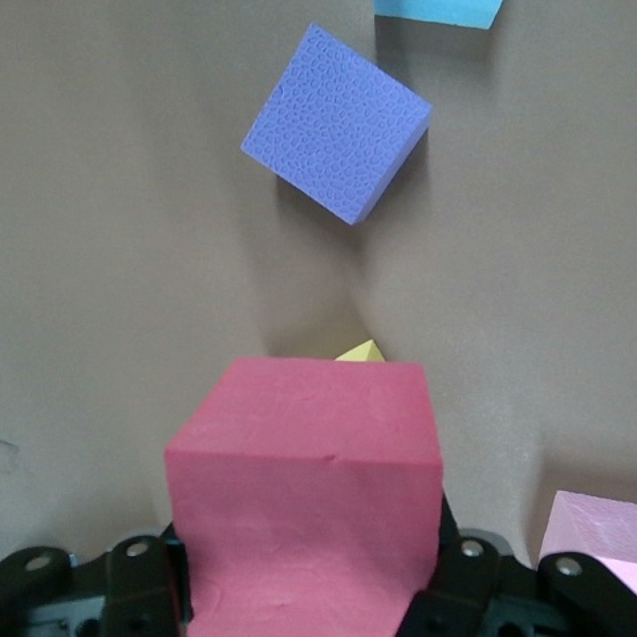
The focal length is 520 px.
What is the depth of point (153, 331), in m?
0.316
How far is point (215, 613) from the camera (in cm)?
12.2
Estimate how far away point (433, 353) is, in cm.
29.9
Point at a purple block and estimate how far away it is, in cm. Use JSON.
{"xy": [337, 122], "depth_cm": 21.8}
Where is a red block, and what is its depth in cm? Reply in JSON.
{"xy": [304, 485], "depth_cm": 11.1}
